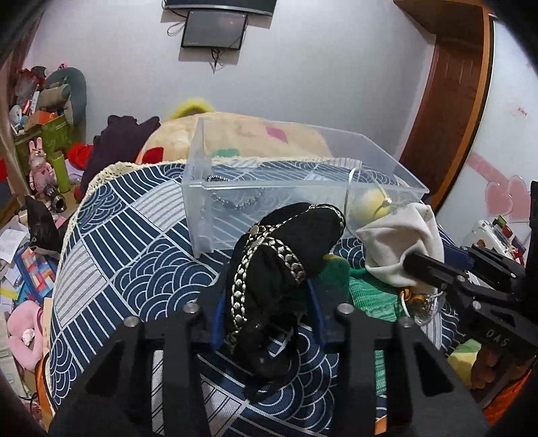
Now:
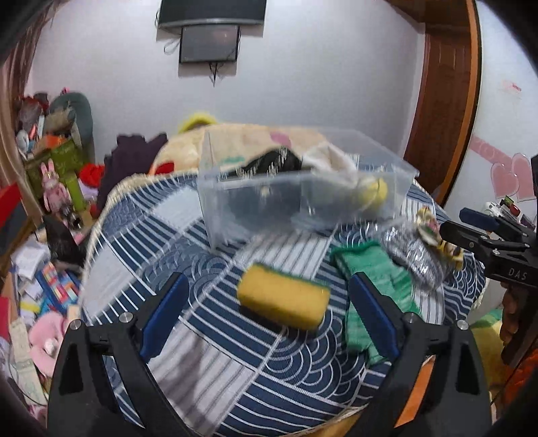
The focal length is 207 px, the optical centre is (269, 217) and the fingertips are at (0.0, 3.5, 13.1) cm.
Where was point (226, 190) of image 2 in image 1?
[215, 193]
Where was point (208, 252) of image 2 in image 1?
[190, 259]
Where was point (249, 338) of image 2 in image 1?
[234, 366]
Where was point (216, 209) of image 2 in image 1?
[201, 210]
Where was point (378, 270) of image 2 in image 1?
[382, 299]
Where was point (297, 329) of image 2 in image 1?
[289, 360]
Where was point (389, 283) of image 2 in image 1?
[393, 314]
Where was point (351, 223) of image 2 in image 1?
[353, 238]
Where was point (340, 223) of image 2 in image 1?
[340, 238]
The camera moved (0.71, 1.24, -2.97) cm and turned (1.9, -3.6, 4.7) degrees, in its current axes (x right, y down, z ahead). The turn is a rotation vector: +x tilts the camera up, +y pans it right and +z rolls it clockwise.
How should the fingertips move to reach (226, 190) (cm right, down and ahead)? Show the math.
Same point in image 1: (215, 193)
Lens distortion: small
Without the rotation = (215, 193) rotated by (-1.9, 3.6, -4.7) degrees = (227, 204)
Disparity in y = 204 - 190 = 14 px
Pixels from centre = 204 - 217 = -13 px
Depth = (focal length · move down - pixels from centre · move ahead) / disparity = (207 · 1.24 - (-13) · (-2.97)) / 14 = (256.68 - 38.61) / 14 = 218.07 / 14 = 15.6 cm
Right of the camera = (x - centre x) · depth / focal length = (226 - 269) · 15.6 / 207 = -3.2 cm
Down from the camera = (y - centre y) · depth / focal length = (190 - 217) · 15.6 / 207 = -2.0 cm
From the fingertips = (right, down, depth) - fingertips = (-3.2, -2.0, 15.6) - (0.0, 3.5, 13.1) = (-3.2, -5.5, 2.5) cm
Is that point where the fingertips would close? no
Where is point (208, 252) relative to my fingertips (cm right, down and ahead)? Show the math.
Same point in image 1: (190, 259)
Lens distortion: too large to triangulate
Depth by eye ≈ 19.8 cm
Right of the camera ≈ -6.1 cm
Down from the camera ≈ 3.4 cm
From the fingertips = (right, down, depth) - fingertips = (-6.1, 3.4, 19.8) - (0.0, 3.5, 13.1) = (-6.1, -0.1, 6.7) cm
Is that point where the fingertips would close? no
